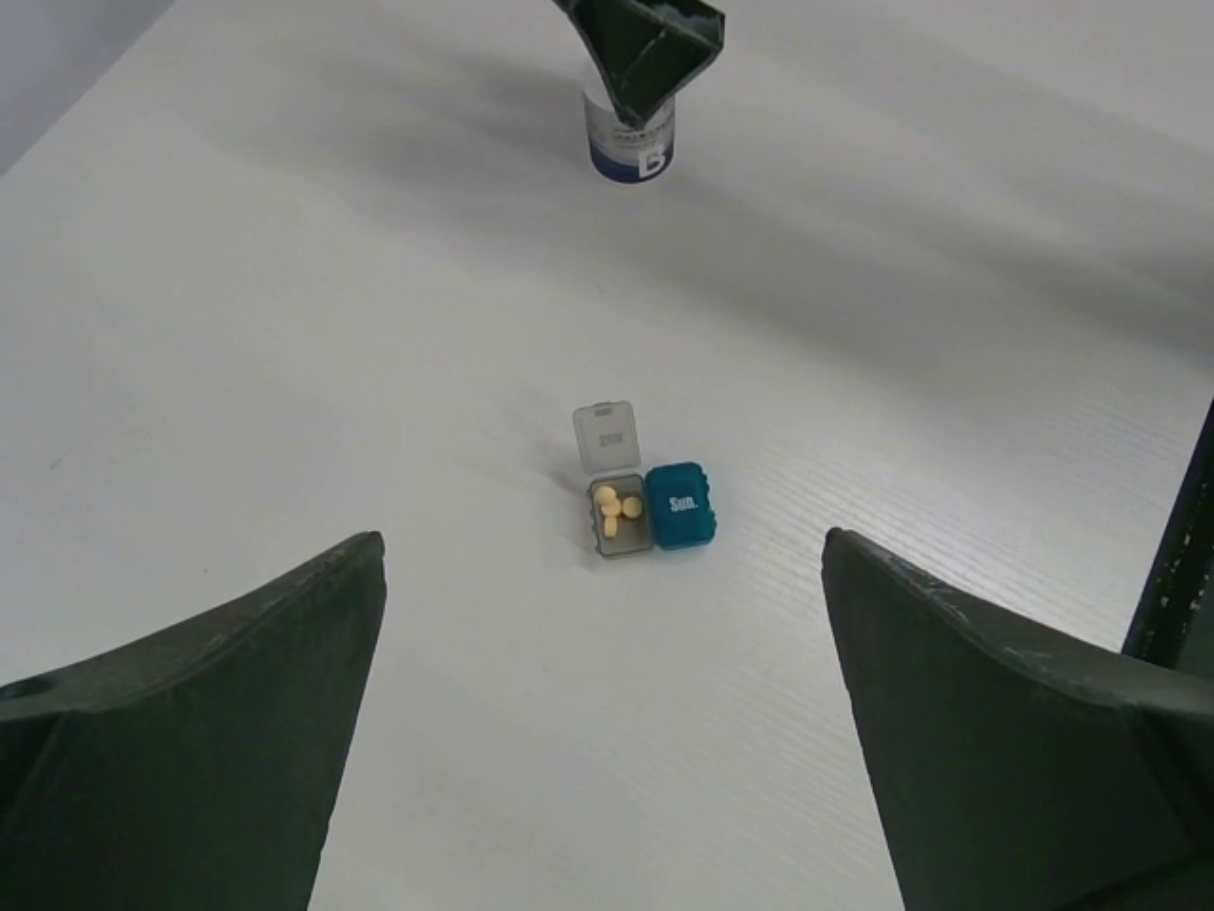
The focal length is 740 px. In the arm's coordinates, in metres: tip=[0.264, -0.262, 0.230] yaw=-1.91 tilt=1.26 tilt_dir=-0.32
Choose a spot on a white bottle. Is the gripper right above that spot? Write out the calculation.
White bottle: pixel (630, 156)
Going straight down, the gripper lands at: (643, 665)
Offset right in the image ≈ 0.001 m
Offset up in the image ≈ 0.273 m
Image right, in the arm's axes = (cos(yaw), sin(yaw)) = (cos(-1.91), sin(-1.91)) = (-0.333, -0.943)
Image up, in the arm's axes = (-sin(yaw), cos(yaw)) = (0.943, -0.333)
Move = offset right · image right + offset up · image up = 0.001 · (-0.333, -0.943) + 0.273 · (0.943, -0.333) = (0.257, -0.092) m
Goal = tip + move = (0.264, -0.262) + (0.257, -0.092) = (0.521, -0.354) m
Distance to move = √(0.257² + (-0.092)²) = 0.273 m
Lined up (within 0.02 m)? 0.273 ≥ 0.02, so no
